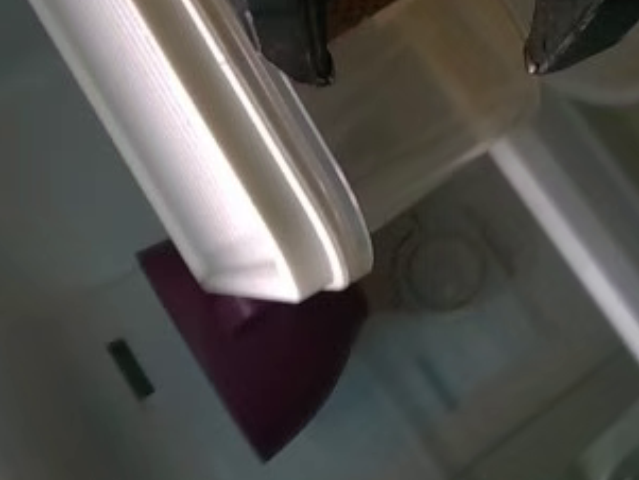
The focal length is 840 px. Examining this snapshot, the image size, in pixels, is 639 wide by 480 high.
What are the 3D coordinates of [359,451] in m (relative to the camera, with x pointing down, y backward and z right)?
(0.106, -0.432, 0.021)

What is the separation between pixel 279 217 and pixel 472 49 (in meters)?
0.039

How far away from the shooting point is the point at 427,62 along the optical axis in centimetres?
12.6

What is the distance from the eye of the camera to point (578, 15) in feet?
0.290

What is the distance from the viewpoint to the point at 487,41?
4.98 inches

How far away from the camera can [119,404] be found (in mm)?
416

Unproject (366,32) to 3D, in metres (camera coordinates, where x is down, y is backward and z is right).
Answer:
(-0.031, -0.123, 0.007)

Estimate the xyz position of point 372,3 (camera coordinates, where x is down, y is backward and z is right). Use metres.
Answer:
(-0.035, -0.122, 0.008)

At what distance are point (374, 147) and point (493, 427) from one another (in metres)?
0.349

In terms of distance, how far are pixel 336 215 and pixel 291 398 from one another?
0.200 metres

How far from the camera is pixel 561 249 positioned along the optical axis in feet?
0.538

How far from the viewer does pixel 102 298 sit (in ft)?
1.416

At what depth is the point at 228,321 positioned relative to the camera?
1.002ft

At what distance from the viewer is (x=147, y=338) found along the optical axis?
42.9 centimetres

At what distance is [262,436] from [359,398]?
0.445 feet

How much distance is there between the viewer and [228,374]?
30.5 cm

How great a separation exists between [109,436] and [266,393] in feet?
0.419
